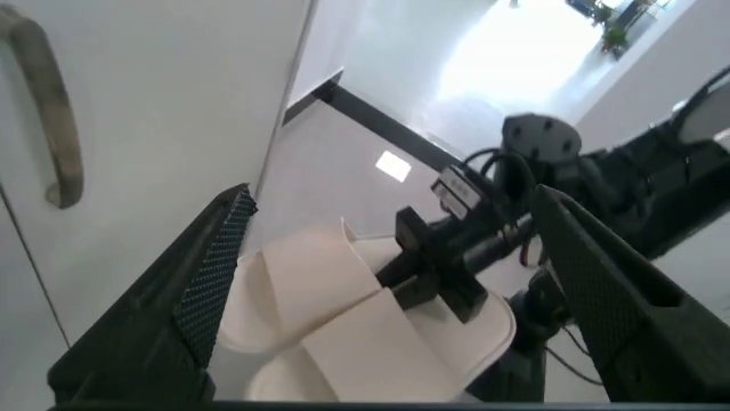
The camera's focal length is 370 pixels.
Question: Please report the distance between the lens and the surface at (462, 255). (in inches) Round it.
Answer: Somewhere near 12 inches.

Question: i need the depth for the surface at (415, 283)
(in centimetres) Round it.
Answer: The camera is 33 centimetres from the surface at (415, 283).

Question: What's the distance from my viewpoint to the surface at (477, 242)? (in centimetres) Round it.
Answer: 31 centimetres, roughly.

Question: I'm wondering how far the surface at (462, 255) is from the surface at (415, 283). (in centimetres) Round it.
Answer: The distance is about 5 centimetres.

